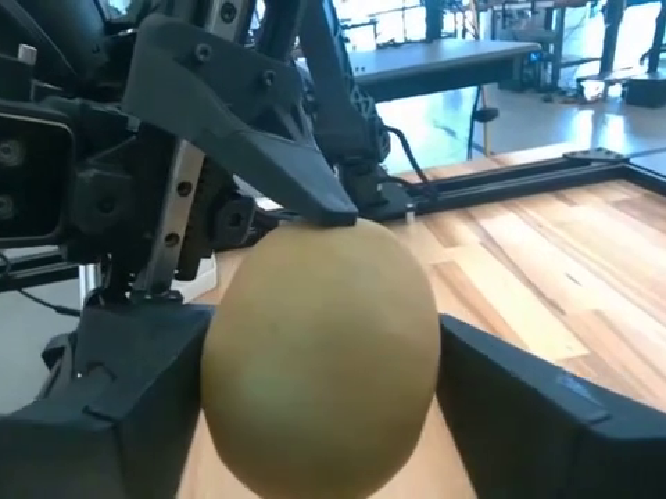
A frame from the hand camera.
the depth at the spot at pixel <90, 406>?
about 6 cm

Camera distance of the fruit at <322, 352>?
about 8 cm

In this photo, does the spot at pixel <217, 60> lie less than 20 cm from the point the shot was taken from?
yes

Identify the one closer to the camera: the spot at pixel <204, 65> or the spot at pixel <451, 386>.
the spot at pixel <451, 386>

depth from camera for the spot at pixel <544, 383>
about 7 cm

